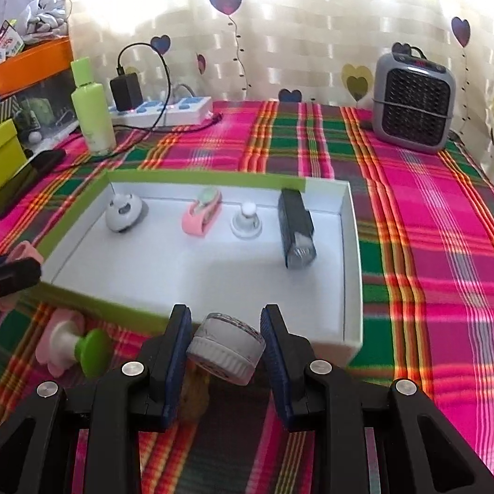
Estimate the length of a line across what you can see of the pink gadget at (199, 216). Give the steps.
Physical size ≈ 4.8 cm
Opposite edges: (188, 234), (218, 189)
Size in pixels = √((218 − 188)² + (234 − 189)²) = 54 px
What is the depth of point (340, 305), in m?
0.180
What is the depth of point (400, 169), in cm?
29.4
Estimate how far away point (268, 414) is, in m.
0.138
